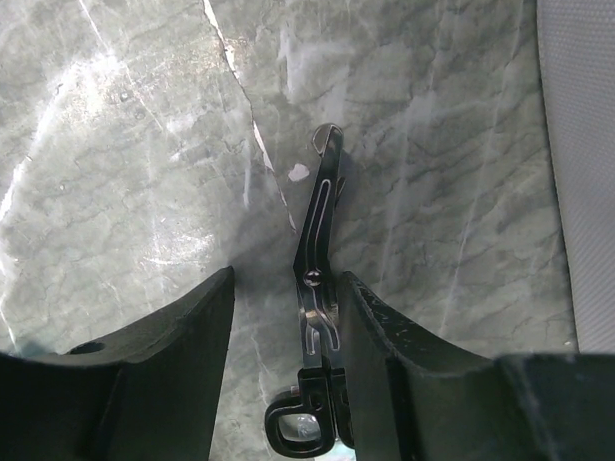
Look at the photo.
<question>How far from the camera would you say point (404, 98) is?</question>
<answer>Approximately 12.8 cm.</answer>
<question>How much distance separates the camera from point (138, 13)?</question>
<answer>Approximately 11.7 cm.</answer>
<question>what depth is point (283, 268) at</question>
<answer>Approximately 15.1 cm.</answer>
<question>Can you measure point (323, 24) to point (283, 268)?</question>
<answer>Approximately 8.5 cm.</answer>
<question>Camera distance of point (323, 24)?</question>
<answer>Approximately 11.9 cm.</answer>
